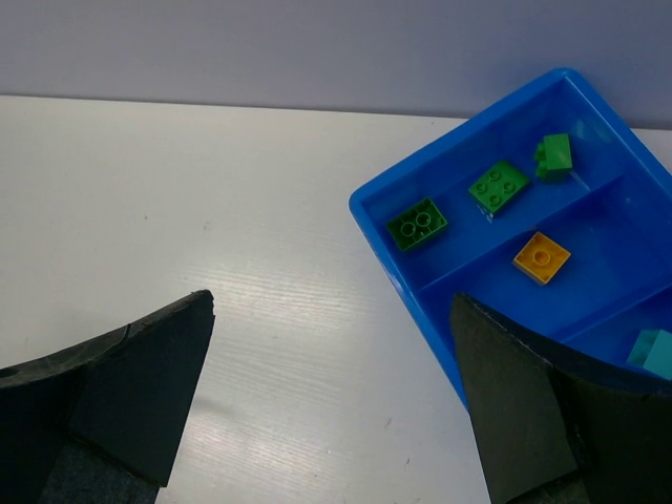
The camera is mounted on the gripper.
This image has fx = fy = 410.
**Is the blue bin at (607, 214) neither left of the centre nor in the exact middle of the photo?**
Yes.

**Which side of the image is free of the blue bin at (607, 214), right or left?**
Left.

